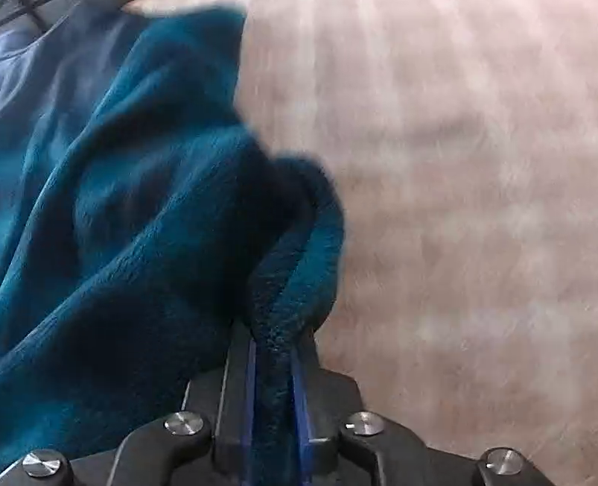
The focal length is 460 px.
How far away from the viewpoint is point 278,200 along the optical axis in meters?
0.15

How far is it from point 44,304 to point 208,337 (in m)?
0.08

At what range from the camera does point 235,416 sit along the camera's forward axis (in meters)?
0.09

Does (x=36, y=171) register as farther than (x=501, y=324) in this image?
Yes

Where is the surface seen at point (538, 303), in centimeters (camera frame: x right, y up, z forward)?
(8.9, -2.3, 15.4)

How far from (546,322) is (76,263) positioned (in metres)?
0.18

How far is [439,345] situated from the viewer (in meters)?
0.16

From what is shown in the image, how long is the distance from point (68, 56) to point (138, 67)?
172 mm

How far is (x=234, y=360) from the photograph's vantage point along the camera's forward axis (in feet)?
0.36

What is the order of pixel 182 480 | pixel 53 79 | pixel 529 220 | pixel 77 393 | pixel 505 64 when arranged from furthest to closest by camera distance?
pixel 53 79 → pixel 505 64 → pixel 529 220 → pixel 77 393 → pixel 182 480

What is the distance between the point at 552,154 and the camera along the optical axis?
191 millimetres

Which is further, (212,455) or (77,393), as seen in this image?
(77,393)

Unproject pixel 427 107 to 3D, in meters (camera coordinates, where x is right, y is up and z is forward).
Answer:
(0.065, 0.066, 0.216)

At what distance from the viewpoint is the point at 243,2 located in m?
0.32

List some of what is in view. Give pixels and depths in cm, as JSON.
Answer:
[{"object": "patterned bed", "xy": [520, 181], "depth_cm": 18.3}]

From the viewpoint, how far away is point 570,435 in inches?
5.01

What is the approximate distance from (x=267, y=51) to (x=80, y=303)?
201mm

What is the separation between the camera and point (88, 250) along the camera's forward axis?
163 mm
